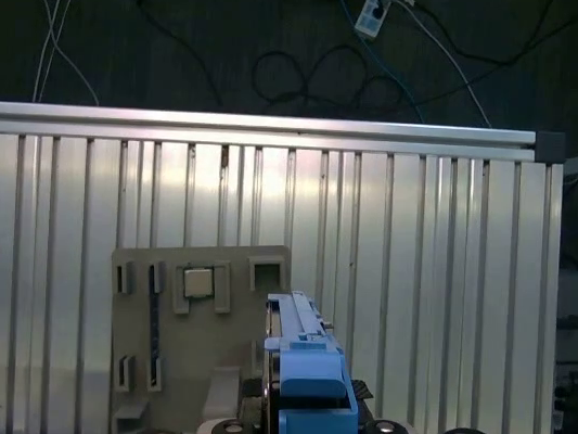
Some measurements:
I want to know how far pixel 556,409 is from the camera.
A) 285 cm
B) 136 cm
B
Who's closer to the camera, pixel 48,305 or pixel 419,61?
A) pixel 48,305
B) pixel 419,61
A
Need depth of pixel 422,116 from the camera.
A) 89 cm
B) 140 cm
B
Which one's nearer, pixel 436,190 or pixel 11,35?
A) pixel 11,35
B) pixel 436,190
B
I'd like the distance from the camera to pixel 450,155.
A) 26 cm
B) 53 cm
B
Measure the straight-line distance from pixel 48,305 to pixel 422,116.
A) 566 cm
B) 264 cm
C) 1213 cm
D) 123 cm
D
